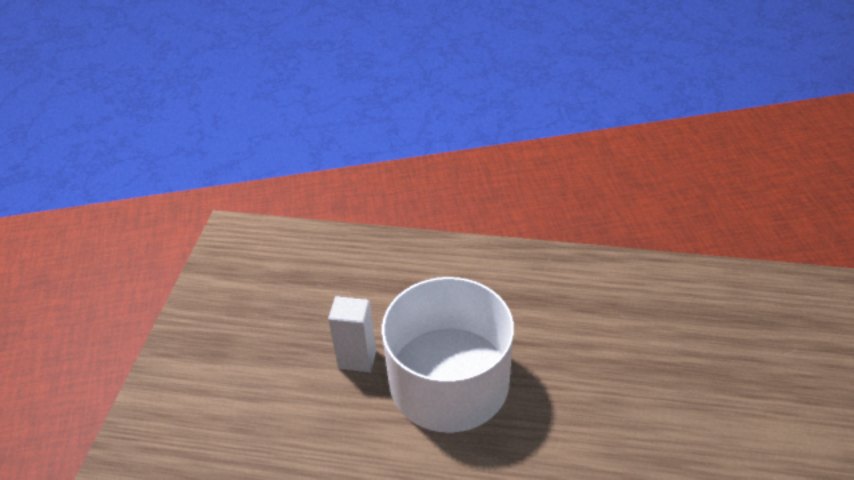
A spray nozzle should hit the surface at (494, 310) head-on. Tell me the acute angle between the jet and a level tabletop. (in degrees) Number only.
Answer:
0
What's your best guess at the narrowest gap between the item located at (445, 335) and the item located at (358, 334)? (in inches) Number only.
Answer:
0.5
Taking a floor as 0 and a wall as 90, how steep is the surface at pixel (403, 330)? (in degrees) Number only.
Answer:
90
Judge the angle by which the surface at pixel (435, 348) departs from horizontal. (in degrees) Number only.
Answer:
0
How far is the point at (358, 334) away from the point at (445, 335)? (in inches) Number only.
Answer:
2.6
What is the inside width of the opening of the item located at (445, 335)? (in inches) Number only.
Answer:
2.9
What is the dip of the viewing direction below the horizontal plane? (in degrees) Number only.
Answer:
45
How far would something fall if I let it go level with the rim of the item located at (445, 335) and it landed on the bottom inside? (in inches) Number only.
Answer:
1.9
